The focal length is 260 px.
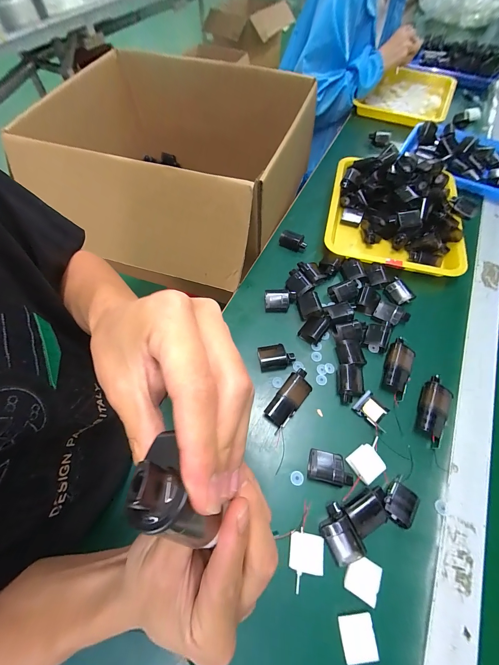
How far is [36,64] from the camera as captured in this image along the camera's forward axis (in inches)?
69.19

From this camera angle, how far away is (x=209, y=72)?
64.5cm

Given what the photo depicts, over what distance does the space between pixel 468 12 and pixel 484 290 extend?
1718 mm

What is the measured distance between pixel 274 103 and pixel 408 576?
0.954 meters

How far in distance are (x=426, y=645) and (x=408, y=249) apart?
1.911ft

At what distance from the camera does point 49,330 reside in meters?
0.236

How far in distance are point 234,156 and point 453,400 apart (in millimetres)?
870

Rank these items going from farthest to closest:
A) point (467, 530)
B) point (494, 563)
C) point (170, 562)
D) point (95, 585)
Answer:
point (494, 563) → point (467, 530) → point (95, 585) → point (170, 562)

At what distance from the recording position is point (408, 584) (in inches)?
11.56

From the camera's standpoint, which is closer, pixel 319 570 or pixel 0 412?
pixel 0 412

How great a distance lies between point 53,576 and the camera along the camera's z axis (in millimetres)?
206

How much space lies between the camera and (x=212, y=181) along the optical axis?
417 millimetres

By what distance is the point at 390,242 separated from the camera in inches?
21.66

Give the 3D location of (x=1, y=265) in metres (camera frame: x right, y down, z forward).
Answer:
(-0.187, -0.051, 0.196)

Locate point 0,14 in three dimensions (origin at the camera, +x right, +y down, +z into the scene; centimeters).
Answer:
(-152.2, -194.9, 159.1)

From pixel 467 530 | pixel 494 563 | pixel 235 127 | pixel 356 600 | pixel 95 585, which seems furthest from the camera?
pixel 235 127

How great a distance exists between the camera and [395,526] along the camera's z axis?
326 millimetres

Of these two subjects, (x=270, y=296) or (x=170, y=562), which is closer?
(x=170, y=562)

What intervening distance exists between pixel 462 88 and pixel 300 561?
59.89 inches

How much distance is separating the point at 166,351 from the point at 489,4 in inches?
88.24

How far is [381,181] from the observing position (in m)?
0.574

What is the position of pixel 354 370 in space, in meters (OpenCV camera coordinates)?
(0.162, 0.059, 0.402)
